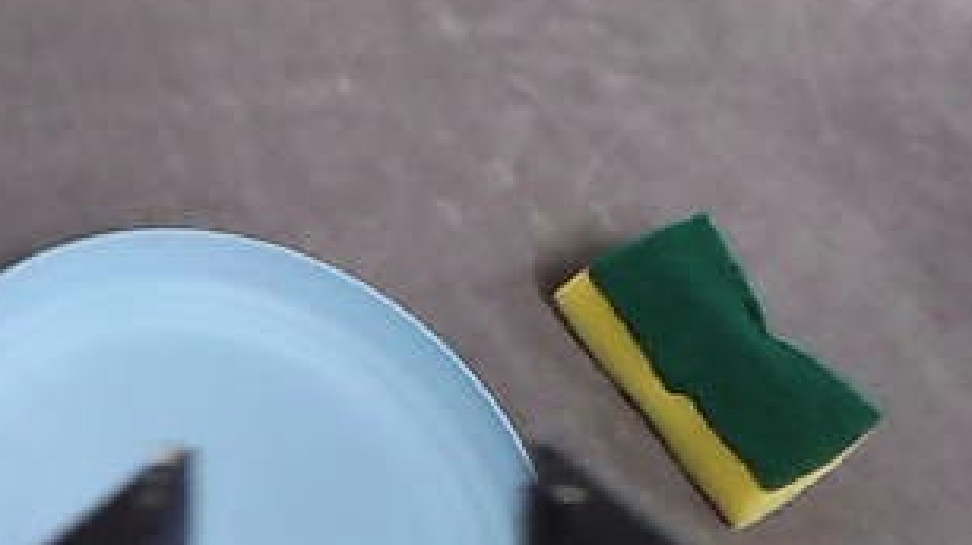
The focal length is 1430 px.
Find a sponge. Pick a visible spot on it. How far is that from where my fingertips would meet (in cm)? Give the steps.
Where the fingertips would meet: at (358, 499), depth ≈ 13.3 cm
Sponge: at (755, 419), depth ≈ 47.9 cm
Forward = object depth - fingertip depth = 47.9 - 13.3 = 34.6 cm
Right of the fingertips ≈ 13.2 cm
Down from the fingertips ≈ 4.4 cm
Straight-line distance = √(forward² + right² + down²) = √(34.6² + 13.2² + 4.4²) = 37.3 cm
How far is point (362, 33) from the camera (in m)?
0.593
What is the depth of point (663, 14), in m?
0.689
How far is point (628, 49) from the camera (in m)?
0.659
